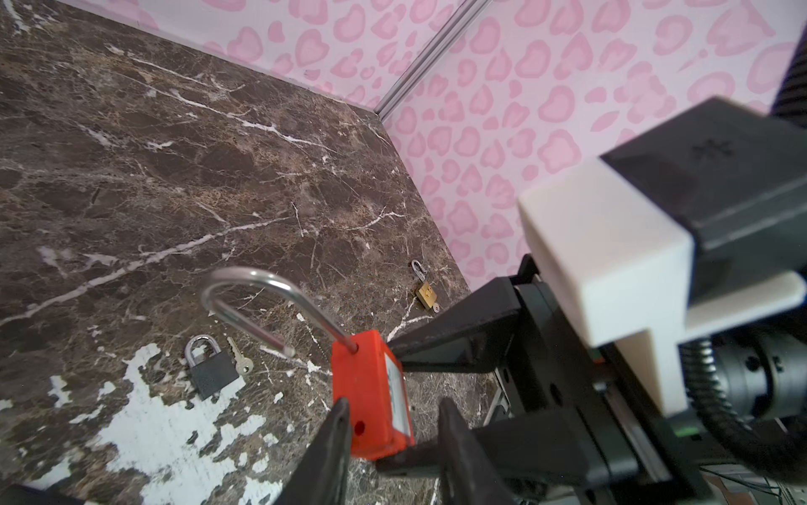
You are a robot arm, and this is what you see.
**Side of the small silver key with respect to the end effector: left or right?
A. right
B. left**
B

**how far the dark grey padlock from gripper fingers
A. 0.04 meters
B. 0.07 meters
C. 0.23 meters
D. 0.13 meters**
C

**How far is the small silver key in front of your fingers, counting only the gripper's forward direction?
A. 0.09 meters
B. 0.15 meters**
B

